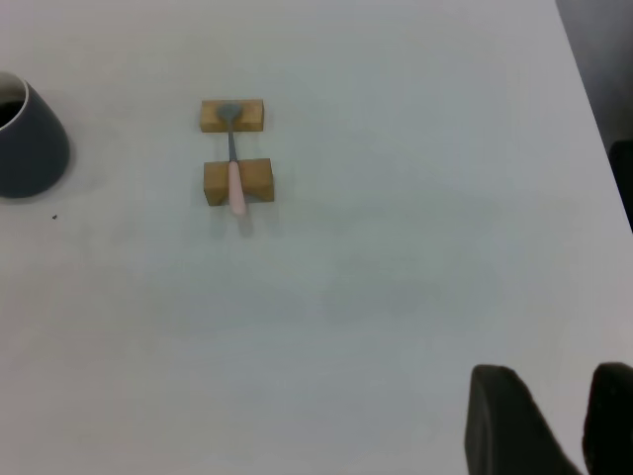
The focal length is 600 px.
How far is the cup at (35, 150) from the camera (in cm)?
56.0
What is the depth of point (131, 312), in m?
0.508
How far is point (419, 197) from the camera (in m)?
0.568
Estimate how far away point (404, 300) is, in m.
0.514
